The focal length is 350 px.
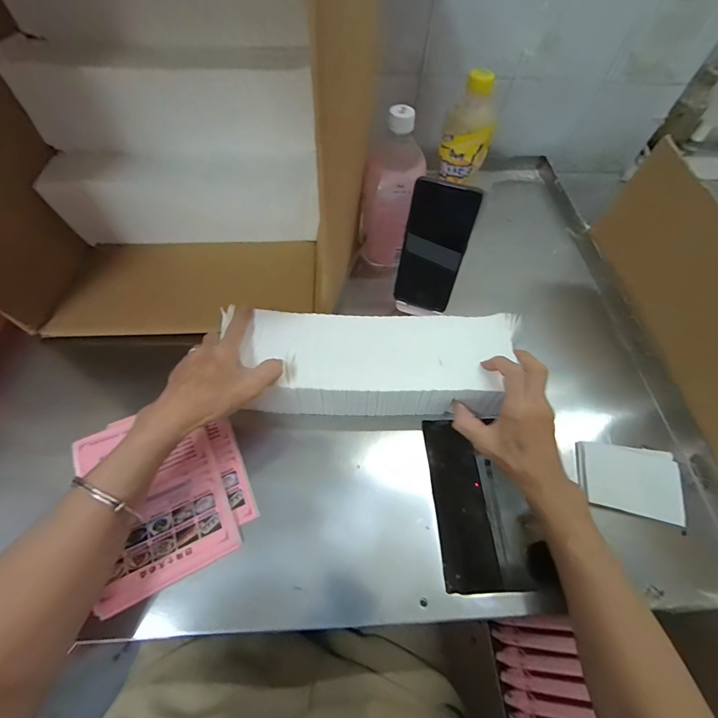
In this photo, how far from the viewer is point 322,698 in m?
0.410

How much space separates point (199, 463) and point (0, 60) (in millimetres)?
515

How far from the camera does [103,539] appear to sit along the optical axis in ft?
0.866

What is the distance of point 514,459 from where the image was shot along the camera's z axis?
1.110ft

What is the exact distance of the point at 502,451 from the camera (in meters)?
0.343

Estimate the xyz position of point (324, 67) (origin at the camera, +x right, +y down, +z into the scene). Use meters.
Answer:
(-0.024, -0.201, 0.240)

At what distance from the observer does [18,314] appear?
1.370 ft

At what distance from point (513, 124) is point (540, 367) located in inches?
19.67

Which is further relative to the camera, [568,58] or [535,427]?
[568,58]

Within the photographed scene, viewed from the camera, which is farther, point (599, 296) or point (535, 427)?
point (599, 296)

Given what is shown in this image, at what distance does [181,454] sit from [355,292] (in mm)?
311

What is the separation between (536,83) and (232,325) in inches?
24.32

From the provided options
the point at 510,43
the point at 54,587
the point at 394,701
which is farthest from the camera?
the point at 510,43

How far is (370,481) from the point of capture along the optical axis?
1.665 ft

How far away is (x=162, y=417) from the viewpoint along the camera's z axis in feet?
0.955

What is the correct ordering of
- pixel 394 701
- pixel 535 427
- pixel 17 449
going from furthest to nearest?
pixel 17 449 → pixel 394 701 → pixel 535 427

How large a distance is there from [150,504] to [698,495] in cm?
58.4

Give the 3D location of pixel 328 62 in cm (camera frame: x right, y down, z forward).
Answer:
(-2.1, -20.5, 24.1)

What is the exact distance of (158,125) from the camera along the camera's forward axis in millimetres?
458

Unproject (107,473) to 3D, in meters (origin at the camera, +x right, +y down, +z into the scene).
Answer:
(-0.198, 0.090, 0.275)

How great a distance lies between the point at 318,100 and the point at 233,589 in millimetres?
528

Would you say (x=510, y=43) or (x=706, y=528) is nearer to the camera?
(x=706, y=528)

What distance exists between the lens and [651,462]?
1.278ft
